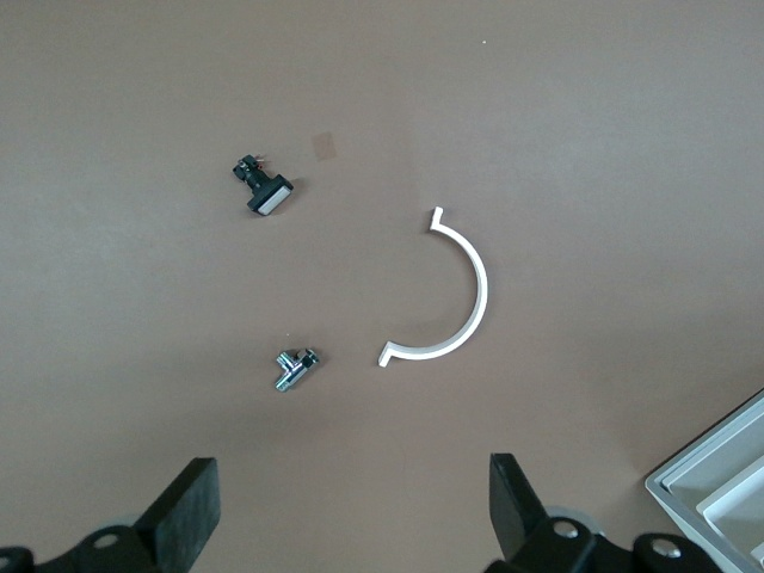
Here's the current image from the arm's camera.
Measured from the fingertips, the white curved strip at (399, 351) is 0.38m away.
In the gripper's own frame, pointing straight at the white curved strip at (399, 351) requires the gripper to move down.
